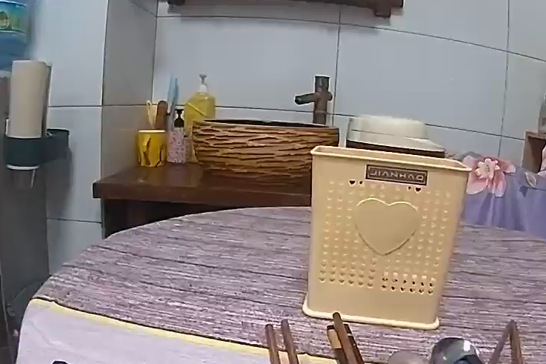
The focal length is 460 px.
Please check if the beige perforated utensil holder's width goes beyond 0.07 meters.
Yes

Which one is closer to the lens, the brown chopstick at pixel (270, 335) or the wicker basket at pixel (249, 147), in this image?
The brown chopstick

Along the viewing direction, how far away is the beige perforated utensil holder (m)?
~0.383 meters

